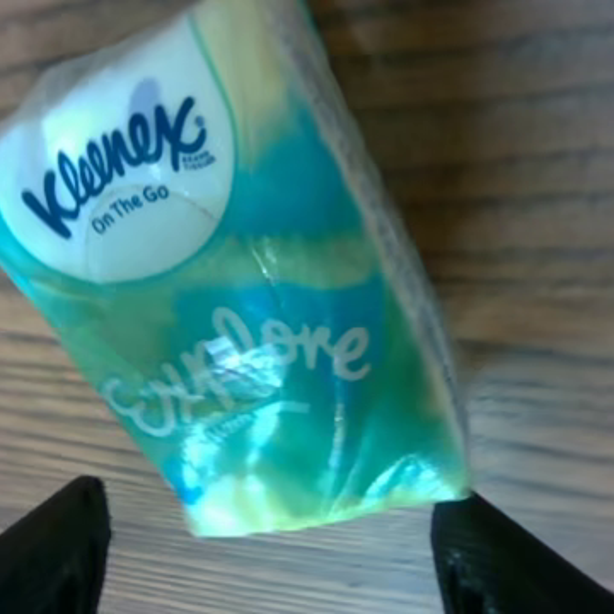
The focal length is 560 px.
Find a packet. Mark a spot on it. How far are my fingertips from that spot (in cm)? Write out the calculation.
Where the fingertips would meet: at (273, 507), depth ≈ 9.5 cm
Packet: at (174, 202), depth ≈ 6.6 cm
Forward = object depth − fingertip depth = 6.6 − 9.5 = -2.9 cm
Right of the fingertips ≈ -1.2 cm
Down from the fingertips ≈ -4.7 cm
Total distance = √(forward² + right² + down²) = √((-2.9)² + (-1.2)² + (-4.7)²) = 5.7 cm
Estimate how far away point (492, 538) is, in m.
0.071
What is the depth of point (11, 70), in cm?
9.2
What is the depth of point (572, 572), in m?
0.063
